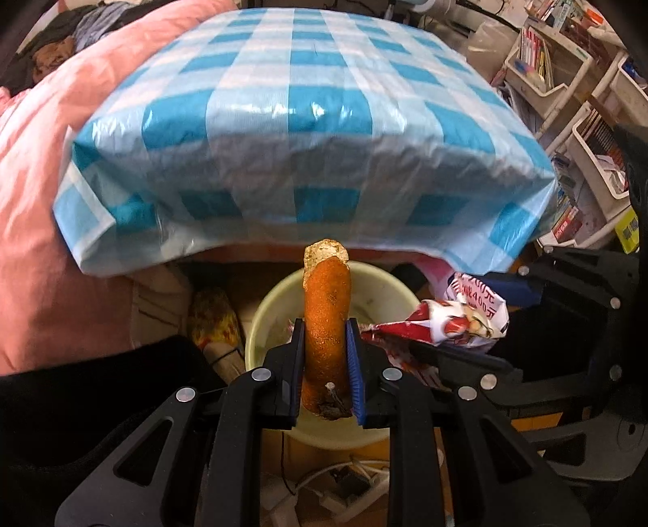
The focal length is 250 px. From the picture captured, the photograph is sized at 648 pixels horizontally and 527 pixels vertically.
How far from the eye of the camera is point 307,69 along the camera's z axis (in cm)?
16.9

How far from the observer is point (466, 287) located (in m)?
0.115

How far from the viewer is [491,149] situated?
0.509 feet

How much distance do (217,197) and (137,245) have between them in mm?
93

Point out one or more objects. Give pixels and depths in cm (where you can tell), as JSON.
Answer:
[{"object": "bitten carrot", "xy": [326, 320], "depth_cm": 10.8}, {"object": "pale yellow bin", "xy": [259, 324], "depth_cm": 25.0}, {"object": "soft pink duvet", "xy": [36, 202]}, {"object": "blue-and-white checked tablecloth", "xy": [307, 121], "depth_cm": 14.2}]

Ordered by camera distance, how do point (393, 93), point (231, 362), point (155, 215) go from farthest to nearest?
point (231, 362) → point (155, 215) → point (393, 93)

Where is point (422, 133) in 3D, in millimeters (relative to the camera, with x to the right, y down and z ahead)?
(71, -91, 149)

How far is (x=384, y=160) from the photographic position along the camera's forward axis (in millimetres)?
165

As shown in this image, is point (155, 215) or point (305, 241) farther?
point (305, 241)

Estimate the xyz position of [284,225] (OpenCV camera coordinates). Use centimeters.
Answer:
(-3.8, -3.9, 24.8)

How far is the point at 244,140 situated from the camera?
0.484 feet

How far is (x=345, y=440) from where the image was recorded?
21.3 centimetres

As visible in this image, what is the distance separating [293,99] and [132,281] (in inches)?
10.55

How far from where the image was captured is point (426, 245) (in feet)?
0.912

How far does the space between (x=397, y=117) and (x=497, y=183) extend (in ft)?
0.369

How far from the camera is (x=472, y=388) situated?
0.203ft

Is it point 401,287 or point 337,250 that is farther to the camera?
point 401,287

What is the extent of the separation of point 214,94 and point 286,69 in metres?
0.070
